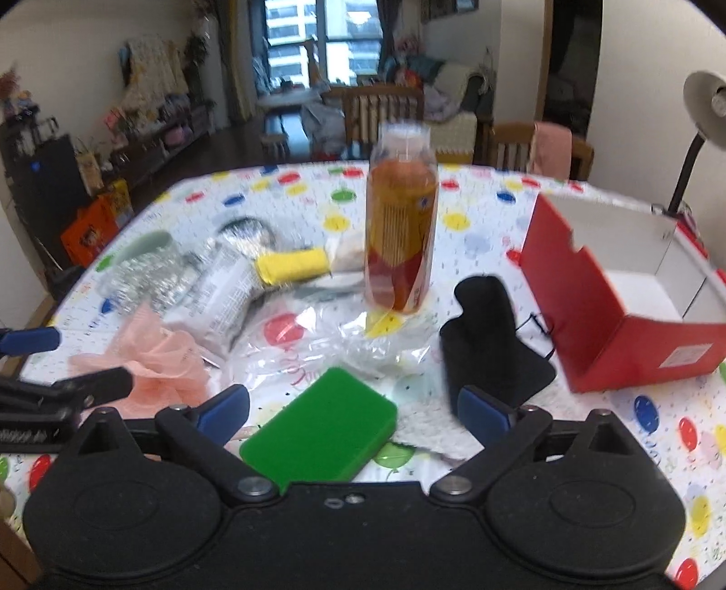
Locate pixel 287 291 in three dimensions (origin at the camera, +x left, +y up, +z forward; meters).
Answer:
(0.075, 0.019, 0.359)

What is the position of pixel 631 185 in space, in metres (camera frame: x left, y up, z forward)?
(-0.839, 0.379, 0.729)

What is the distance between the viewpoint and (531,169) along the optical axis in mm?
983

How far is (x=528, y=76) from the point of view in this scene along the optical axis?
1486 millimetres

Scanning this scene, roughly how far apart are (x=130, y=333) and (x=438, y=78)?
263.0 cm

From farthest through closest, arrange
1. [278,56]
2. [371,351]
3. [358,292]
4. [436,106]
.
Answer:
[278,56] → [436,106] → [358,292] → [371,351]

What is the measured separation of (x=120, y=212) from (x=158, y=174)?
0.98 metres

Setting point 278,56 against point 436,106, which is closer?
point 436,106

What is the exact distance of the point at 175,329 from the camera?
0.903 feet

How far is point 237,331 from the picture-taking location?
1.008 ft

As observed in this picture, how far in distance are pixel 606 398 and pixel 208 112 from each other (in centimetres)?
464.4

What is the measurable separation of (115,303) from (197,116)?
408.9cm

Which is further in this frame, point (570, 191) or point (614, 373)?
point (570, 191)

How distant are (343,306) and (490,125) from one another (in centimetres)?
195.5

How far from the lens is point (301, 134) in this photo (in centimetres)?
317.8

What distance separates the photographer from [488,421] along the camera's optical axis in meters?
0.11

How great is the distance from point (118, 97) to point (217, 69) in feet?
5.71

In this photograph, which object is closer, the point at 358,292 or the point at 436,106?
the point at 358,292

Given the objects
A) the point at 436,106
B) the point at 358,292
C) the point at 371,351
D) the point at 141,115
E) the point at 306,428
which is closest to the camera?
the point at 306,428

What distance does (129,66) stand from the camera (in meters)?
2.02

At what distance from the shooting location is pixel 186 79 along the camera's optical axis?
3.00 m

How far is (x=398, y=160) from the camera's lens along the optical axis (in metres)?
0.24

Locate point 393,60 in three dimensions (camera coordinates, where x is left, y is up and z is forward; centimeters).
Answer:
(-43.3, 303.1, 330.0)
